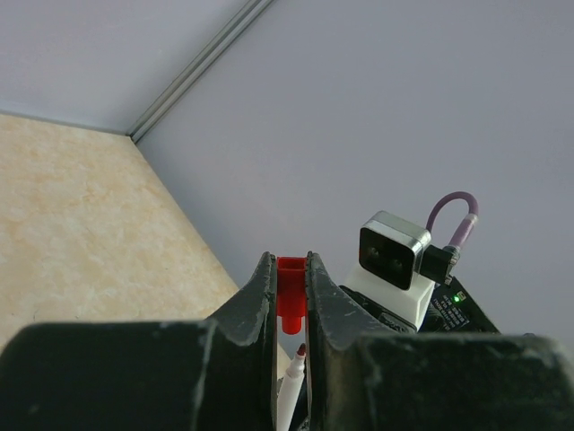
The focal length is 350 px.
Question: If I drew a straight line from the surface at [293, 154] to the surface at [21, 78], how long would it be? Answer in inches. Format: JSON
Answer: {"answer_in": 19.9}

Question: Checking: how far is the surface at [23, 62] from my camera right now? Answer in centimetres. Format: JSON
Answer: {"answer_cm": 54.7}

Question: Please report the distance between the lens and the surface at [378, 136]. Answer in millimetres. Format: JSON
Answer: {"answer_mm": 739}

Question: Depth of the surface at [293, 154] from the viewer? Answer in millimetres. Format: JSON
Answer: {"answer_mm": 791}

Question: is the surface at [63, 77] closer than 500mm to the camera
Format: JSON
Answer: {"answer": false}

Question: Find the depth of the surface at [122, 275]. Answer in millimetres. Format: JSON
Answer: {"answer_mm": 548}

